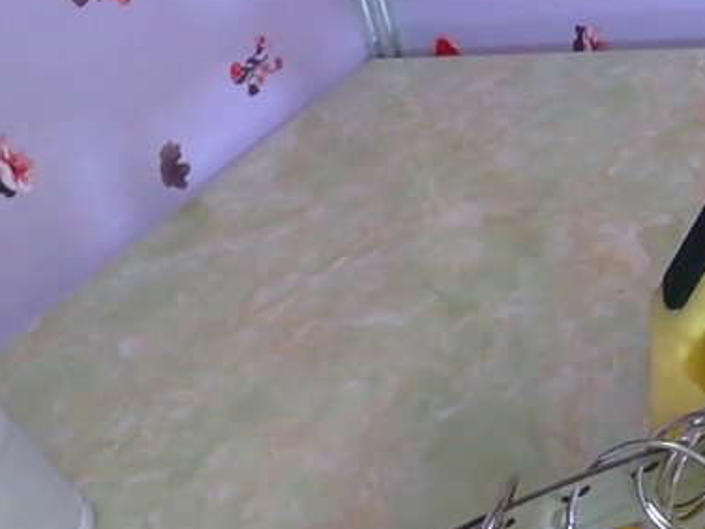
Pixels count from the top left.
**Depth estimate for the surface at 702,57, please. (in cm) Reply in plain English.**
The surface at 702,57 appears at a camera distance of 60.8cm.

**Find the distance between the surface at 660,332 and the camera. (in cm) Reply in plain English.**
Measured from the camera, the surface at 660,332 is 11.9cm away.

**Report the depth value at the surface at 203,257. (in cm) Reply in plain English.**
From the lens, the surface at 203,257 is about 58.6cm away.

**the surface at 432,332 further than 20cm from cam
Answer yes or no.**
Yes

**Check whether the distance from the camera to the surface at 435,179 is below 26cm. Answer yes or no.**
No

